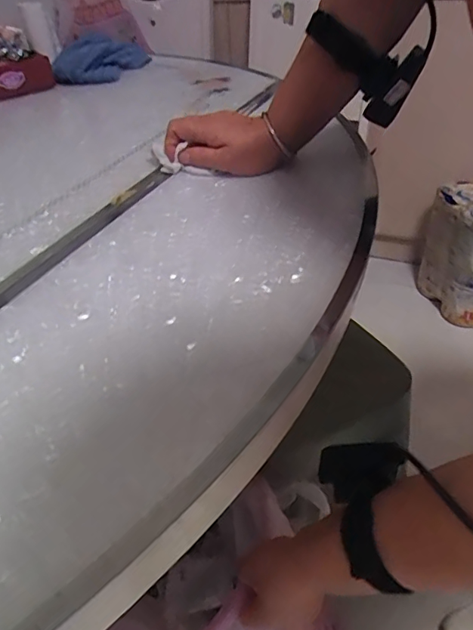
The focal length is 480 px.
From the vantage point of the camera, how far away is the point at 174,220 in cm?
44.8

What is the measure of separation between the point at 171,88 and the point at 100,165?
32.7 centimetres

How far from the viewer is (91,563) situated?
0.687ft

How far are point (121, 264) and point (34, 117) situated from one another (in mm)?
501

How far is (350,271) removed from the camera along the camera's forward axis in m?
0.363

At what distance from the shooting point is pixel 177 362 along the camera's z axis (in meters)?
0.300

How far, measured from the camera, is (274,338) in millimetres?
313

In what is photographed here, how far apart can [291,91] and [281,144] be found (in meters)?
0.052

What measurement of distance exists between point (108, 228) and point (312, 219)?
0.186 meters

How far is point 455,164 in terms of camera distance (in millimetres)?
1338

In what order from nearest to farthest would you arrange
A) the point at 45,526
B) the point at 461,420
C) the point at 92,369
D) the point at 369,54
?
the point at 45,526
the point at 92,369
the point at 369,54
the point at 461,420

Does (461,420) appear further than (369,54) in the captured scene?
Yes

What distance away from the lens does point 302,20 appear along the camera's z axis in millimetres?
1332

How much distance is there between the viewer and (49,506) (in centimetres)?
23.2

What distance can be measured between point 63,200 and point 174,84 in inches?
16.87

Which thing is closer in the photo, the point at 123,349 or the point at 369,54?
the point at 123,349

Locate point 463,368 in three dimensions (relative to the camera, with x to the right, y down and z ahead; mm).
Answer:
(702, 165, 1480)

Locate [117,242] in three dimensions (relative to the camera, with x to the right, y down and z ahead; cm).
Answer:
(-10.4, -6.3, 41.9)

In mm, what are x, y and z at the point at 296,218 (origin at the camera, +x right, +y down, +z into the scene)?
(55, -88, 436)

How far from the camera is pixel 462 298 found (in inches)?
52.40

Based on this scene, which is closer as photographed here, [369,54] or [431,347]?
[369,54]

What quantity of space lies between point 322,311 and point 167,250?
150 millimetres

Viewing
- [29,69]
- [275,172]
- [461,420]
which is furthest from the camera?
[461,420]
